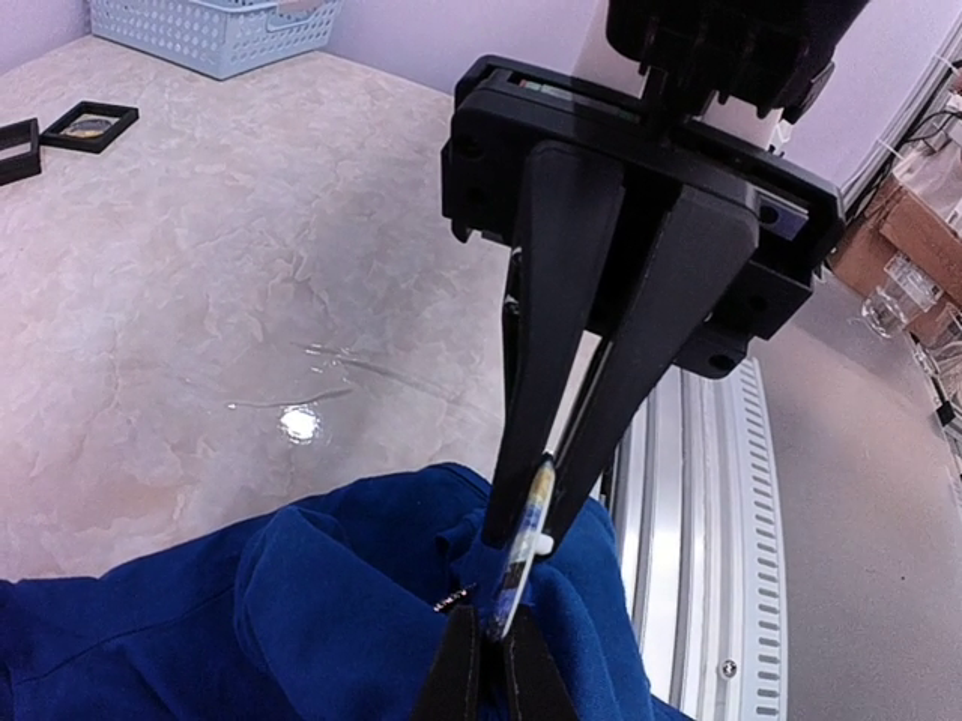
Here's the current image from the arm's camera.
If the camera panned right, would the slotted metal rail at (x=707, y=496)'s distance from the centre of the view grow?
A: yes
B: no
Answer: B
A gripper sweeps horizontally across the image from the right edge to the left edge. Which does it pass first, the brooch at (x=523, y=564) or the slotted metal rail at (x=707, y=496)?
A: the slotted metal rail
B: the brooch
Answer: A
